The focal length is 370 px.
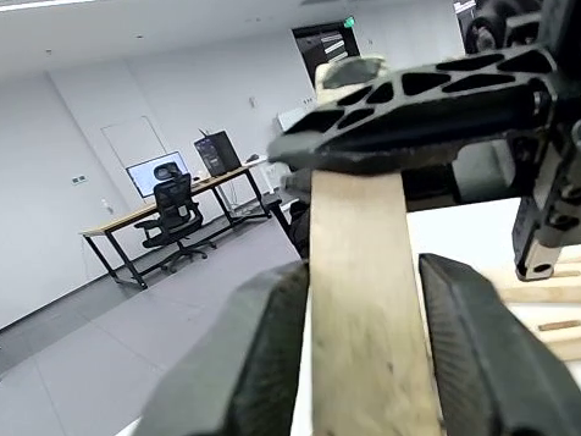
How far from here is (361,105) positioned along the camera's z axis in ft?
0.362

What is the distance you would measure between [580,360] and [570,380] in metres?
0.302

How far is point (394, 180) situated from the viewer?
0.105m

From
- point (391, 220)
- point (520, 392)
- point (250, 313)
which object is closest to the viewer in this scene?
point (520, 392)

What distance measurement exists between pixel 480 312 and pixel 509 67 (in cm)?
8.0

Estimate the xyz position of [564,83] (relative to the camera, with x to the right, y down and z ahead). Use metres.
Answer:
(0.076, -0.037, 0.099)

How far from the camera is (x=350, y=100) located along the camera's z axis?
11.8cm

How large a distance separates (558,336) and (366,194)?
0.276 meters

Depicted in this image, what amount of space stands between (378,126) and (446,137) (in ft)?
0.062

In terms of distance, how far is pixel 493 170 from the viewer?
12.5 cm

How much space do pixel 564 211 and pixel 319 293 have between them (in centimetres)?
7.7

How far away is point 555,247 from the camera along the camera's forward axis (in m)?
0.116

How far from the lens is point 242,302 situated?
0.074 metres

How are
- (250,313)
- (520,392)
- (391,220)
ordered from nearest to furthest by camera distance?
1. (520,392)
2. (250,313)
3. (391,220)

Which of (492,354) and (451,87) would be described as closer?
(492,354)

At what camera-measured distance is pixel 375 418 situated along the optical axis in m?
0.075

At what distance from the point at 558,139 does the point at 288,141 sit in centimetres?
7.8

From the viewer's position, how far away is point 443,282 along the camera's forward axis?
7.3cm

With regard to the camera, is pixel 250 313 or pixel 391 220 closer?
pixel 250 313

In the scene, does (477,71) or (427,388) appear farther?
(477,71)

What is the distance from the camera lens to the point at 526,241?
12.4cm

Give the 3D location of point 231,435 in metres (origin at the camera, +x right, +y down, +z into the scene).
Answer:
(-0.009, 0.032, 0.053)

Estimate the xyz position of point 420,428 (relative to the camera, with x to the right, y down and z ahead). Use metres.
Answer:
(0.027, 0.045, 0.072)
